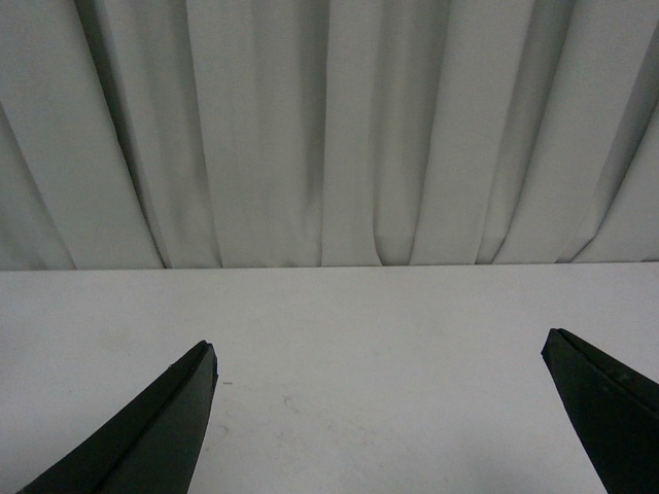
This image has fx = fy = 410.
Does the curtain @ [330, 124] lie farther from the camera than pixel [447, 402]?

yes

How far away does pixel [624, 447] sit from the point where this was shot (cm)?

7.4 centimeters

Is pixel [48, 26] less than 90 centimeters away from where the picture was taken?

yes

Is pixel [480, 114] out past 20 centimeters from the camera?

yes

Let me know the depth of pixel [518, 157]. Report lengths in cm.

49.5 centimeters

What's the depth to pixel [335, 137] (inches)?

18.2 inches

